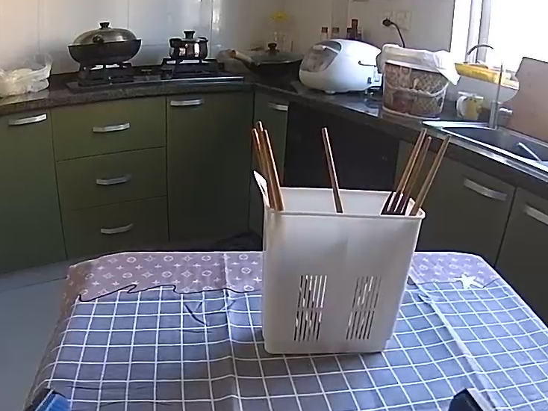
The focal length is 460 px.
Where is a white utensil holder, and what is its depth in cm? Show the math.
Location: (334, 272)
Edge pixels: (263, 265), (409, 265)
Span in the image = 409 − 263 = 146 px
True span ≈ 13.8 cm
Distance from the camera = focal length × true span / span in the image = 460 × 13.8 / 146 = 43.5 cm
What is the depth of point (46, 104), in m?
1.533
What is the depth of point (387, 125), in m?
1.259
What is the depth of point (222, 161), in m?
2.020
